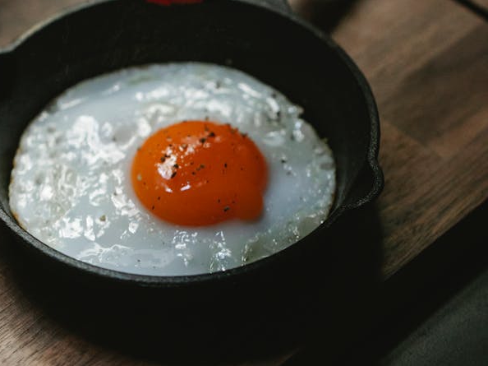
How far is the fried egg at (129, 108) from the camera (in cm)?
58.4
